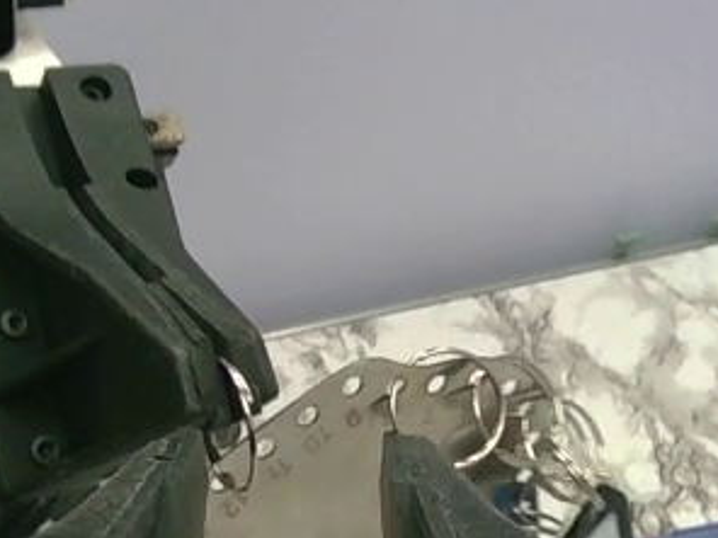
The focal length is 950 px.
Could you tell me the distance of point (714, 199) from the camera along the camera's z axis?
0.938 meters

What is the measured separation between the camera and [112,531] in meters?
0.098

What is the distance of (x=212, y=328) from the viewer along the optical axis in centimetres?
15.9

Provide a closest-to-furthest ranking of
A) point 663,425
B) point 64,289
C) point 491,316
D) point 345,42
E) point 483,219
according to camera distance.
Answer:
point 64,289 → point 663,425 → point 345,42 → point 491,316 → point 483,219

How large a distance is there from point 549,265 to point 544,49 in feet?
0.693

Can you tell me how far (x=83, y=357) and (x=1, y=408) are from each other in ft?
0.100

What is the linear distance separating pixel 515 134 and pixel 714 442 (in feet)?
1.042

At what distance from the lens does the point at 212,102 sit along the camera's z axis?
2.440ft

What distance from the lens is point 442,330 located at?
791 millimetres

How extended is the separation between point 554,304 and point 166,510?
28.41 inches

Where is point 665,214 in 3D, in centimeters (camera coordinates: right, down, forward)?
(29.4, -5.1, 92.9)

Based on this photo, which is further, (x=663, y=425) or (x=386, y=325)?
(x=386, y=325)

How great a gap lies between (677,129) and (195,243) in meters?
0.450

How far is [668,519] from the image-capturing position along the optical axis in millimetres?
597

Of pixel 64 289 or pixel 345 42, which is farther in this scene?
pixel 345 42

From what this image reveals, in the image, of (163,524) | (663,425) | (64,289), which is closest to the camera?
(163,524)

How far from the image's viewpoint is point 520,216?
880 mm

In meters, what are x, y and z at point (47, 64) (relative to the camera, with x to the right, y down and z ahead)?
(-0.082, -0.054, 0.252)

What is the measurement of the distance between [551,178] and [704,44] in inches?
6.79

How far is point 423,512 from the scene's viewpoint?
10.5 cm

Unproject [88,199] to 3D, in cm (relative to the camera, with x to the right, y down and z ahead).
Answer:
(-5.8, -1.5, 20.5)

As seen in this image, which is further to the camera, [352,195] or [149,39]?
[352,195]

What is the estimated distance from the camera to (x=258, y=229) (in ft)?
2.648
